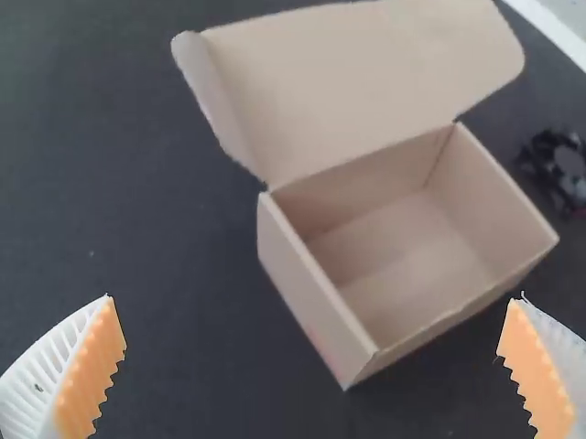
**What's the camera's distance to point (252, 143)?**
31.6 centimetres

**What's the camera's distance to point (318, 165)?**
32.9 centimetres

**What's the camera's distance to point (504, 44)?**
32.8 centimetres

**What's the camera's distance to point (59, 242)?**
37.3 centimetres

